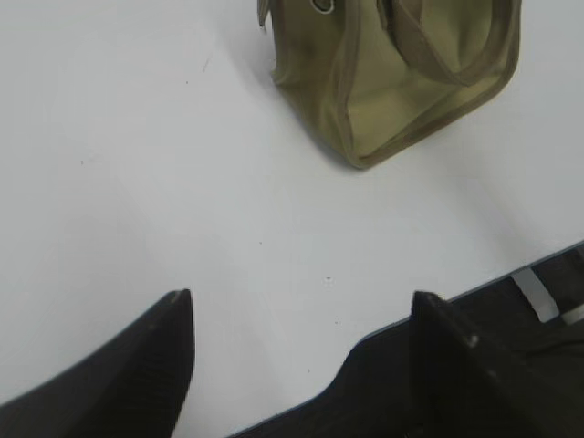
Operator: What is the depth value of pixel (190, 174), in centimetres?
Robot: 40.2 centimetres
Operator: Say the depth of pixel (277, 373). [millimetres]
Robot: 318 millimetres
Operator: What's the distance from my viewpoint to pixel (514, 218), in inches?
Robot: 15.4 inches
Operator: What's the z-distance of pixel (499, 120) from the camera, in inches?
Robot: 17.7 inches
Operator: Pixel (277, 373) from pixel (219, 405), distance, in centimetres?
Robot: 4.4 centimetres
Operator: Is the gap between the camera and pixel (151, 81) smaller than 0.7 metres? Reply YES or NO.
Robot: YES
